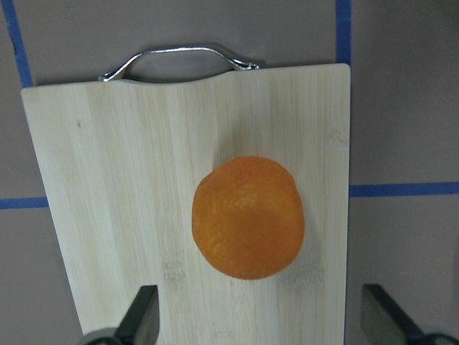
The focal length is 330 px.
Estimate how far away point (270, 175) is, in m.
0.20
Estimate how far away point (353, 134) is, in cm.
23.9
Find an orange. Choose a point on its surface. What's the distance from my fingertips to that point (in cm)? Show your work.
Where the fingertips would meet: pixel (257, 293), depth ≈ 16.0 cm
Orange: pixel (249, 218), depth ≈ 18.2 cm
Forward = object depth − fingertip depth = 18.2 − 16.0 = 2.2 cm
Right of the fingertips ≈ -0.3 cm
Down from the fingertips ≈ -3.3 cm
Total distance = √(forward² + right² + down²) = √(2.2² + (-0.3)² + (-3.3)²) = 4.0 cm
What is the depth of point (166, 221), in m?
0.27
